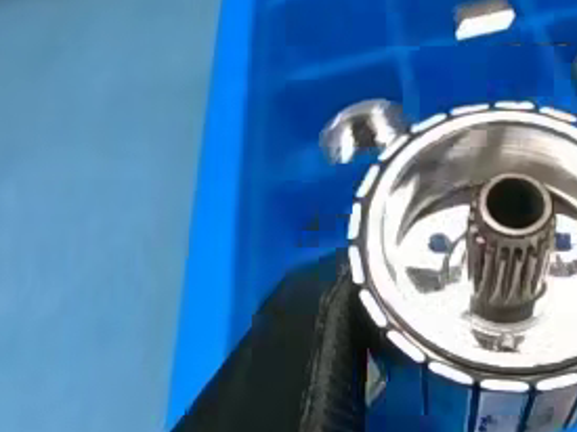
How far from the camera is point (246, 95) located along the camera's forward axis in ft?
0.917

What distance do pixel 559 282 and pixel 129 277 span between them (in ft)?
0.850

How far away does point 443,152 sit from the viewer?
101 millimetres

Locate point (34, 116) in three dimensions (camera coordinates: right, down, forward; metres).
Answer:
(-0.128, -0.052, 0.444)

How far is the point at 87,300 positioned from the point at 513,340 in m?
0.262

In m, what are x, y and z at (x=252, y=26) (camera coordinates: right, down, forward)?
(-0.013, -0.073, 0.318)

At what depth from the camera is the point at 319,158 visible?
308mm

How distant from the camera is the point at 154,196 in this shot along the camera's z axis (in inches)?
14.46

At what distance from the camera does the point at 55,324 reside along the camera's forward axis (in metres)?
0.325

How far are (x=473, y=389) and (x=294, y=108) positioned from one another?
0.794 feet

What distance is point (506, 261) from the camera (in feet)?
0.279

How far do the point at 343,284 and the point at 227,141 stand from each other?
17.3 cm

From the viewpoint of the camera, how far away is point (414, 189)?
0.100 metres

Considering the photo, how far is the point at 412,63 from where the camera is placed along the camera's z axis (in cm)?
30.6

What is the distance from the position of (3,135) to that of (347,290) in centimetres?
37.8

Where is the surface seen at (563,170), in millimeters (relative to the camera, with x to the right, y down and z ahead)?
(33, -5, 97)

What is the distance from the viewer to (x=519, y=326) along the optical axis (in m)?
0.089
